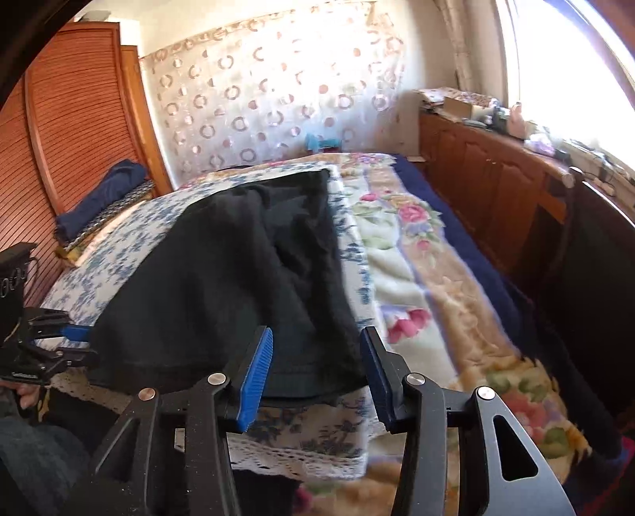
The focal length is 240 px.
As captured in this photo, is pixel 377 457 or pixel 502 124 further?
pixel 502 124

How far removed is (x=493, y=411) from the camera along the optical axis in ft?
0.176

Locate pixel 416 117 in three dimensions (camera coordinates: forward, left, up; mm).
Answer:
(1722, -869, 1342)

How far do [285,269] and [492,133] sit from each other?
4.891 feet

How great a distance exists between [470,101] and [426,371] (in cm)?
174.3

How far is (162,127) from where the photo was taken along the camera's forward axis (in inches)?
69.24

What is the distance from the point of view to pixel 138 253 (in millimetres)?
331

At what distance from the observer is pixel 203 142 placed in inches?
75.29

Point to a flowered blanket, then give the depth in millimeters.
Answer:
(436, 285), 547 millimeters

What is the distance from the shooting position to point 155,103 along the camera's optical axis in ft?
5.163

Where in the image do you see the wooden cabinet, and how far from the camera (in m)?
(496, 186), 0.973 m

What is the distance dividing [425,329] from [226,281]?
41.3cm

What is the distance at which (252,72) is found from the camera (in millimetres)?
1510

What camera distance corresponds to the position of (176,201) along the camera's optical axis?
1.547 ft

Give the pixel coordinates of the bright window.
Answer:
(575,71)

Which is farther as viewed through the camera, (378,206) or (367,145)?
(367,145)

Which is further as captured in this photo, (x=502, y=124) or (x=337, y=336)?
(x=502, y=124)

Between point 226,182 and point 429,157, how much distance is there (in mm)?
1834

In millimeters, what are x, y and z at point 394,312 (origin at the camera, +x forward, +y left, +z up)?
(511, -168, -88)

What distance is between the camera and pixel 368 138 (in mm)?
1876
